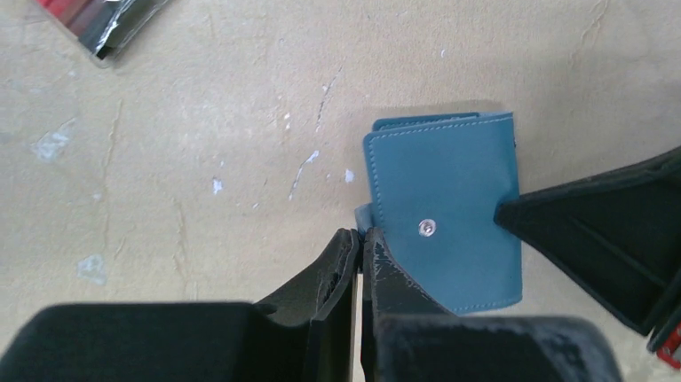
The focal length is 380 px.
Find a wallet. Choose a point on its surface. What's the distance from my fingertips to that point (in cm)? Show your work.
Where the fingertips would meet: at (362, 237), depth ~ 14.8 cm
Wallet: at (445, 197), depth ~ 19.2 cm
Ahead = object depth - fingertip depth = 19.2 - 14.8 = 4.4 cm
Right of the fingertips ~ 3.9 cm
Down from the fingertips ~ -1.3 cm
Straight-line distance = sqrt(ahead**2 + right**2 + down**2) = sqrt(4.4**2 + 3.9**2 + (-1.3)**2) = 6.0 cm
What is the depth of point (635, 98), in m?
0.20
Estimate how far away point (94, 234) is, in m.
0.21
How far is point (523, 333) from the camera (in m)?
0.03
